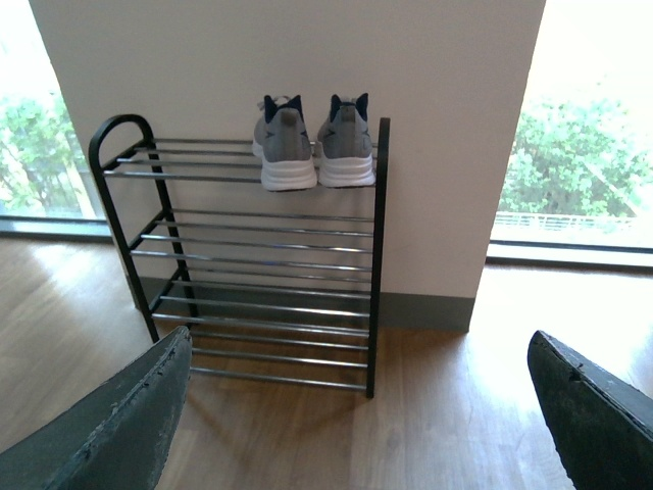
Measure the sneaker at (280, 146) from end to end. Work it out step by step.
True size ≈ 12.9 cm
Edge pixels: (271, 98), (290, 190)
Size in the image = sqrt((290 - 271)^2 + (190 - 98)^2) = 94 px
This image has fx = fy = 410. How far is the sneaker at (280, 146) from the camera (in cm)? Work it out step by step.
Distance from the camera = focal length * true size / size in the image = 410 * 12.9 / 94 = 56.3 cm
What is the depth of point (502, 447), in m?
0.78
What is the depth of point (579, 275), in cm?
123.8
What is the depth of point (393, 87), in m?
0.64
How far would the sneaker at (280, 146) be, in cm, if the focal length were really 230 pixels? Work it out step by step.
Distance from the camera = focal length * true size / size in the image = 230 * 12.9 / 94 = 31.6 cm
